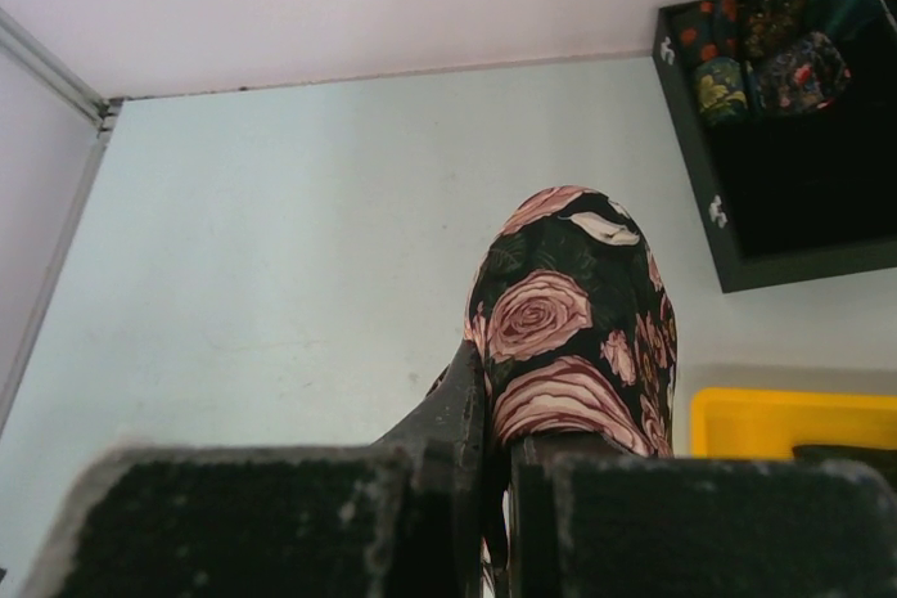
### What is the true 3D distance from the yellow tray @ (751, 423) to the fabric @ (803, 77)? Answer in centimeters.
~37.7 cm

